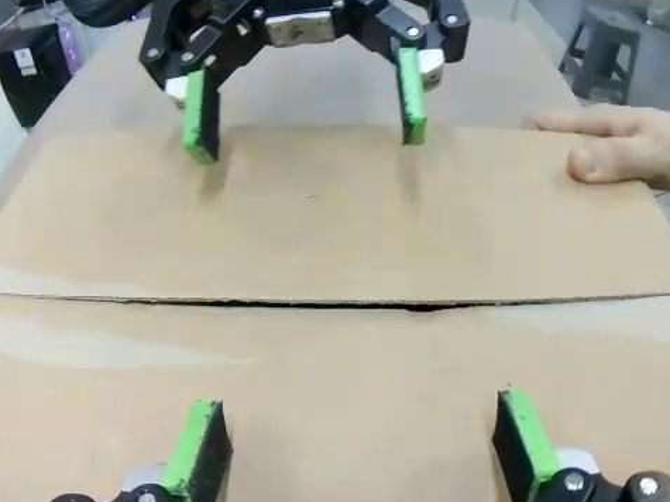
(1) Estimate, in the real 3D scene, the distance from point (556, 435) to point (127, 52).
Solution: Straight line: 639 millimeters.
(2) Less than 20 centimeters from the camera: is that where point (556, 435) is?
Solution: yes
